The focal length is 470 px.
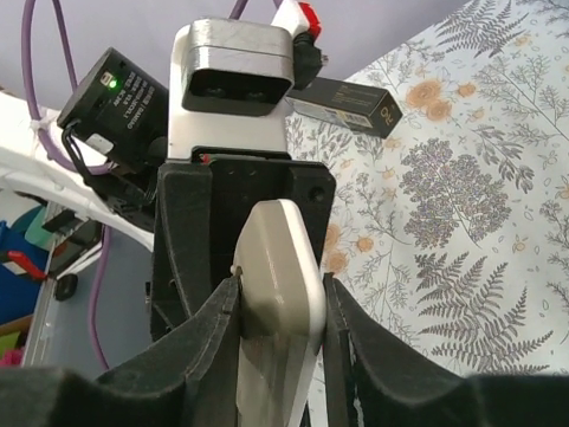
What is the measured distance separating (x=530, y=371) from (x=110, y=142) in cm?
34.8

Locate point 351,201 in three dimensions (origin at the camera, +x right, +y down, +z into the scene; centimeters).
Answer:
(8.1, -1.4, 56.2)

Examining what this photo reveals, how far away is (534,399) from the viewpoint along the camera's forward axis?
0.032m

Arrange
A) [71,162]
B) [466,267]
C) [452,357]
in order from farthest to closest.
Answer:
[466,267], [452,357], [71,162]

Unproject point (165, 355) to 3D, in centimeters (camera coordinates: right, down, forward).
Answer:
(-2.2, 2.6, 8.4)

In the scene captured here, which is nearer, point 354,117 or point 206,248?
point 206,248

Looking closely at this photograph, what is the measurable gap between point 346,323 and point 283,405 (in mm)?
41

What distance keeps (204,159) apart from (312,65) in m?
0.063

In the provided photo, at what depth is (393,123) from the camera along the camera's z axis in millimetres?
582

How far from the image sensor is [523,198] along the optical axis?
436 millimetres

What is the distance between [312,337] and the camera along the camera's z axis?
11.8cm

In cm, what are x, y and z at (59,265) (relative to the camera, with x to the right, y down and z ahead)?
(-45.2, 10.5, 93.1)

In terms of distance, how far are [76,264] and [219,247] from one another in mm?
770

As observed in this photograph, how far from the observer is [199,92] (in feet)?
0.651

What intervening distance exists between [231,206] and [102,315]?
625 millimetres

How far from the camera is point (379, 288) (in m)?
0.478

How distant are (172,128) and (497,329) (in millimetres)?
323

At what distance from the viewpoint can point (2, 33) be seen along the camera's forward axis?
0.614 m

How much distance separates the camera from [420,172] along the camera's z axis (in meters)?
0.524

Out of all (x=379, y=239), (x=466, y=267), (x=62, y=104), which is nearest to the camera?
(x=466, y=267)

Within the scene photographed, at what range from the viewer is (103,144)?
0.265 meters

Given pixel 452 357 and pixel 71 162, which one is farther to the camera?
pixel 452 357
